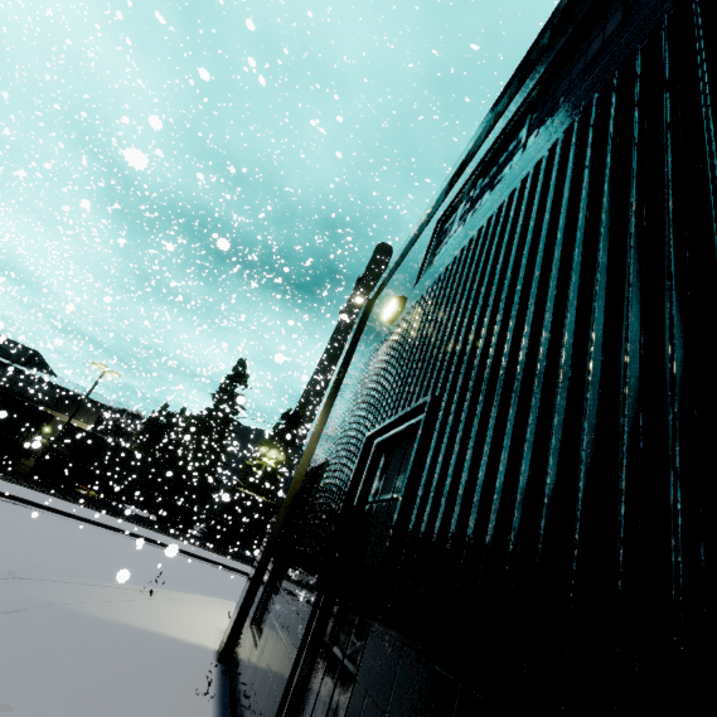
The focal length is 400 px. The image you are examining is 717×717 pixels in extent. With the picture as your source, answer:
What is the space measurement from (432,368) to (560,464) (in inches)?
77.2

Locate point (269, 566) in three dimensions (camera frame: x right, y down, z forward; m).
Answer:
(-1.58, 3.68, 7.12)

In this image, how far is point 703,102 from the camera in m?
1.69

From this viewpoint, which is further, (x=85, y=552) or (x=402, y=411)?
(x=85, y=552)

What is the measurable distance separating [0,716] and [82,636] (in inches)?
95.3

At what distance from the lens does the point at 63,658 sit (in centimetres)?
458

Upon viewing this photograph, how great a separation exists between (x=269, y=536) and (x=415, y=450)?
5.64m

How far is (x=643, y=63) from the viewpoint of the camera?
2.35 m

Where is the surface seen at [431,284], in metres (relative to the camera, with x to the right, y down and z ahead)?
(0.90, -0.91, 4.96)

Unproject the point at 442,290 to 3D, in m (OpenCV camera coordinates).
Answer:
(0.91, -0.73, 4.32)

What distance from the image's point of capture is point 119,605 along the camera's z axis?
7420 millimetres

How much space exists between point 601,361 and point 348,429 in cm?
453

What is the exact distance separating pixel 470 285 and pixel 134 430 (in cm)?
5546

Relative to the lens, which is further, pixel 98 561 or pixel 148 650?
pixel 98 561

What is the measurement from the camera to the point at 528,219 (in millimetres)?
2928

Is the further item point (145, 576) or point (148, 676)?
point (145, 576)

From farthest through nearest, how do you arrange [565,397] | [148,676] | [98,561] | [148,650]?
[98,561], [148,650], [148,676], [565,397]

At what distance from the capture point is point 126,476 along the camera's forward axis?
1221 inches

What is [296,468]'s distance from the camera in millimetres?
8098

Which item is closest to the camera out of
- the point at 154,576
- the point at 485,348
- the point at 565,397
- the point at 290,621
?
the point at 565,397

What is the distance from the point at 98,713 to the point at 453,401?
4467 millimetres

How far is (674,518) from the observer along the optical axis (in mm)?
1058

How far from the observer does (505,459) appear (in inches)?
73.9
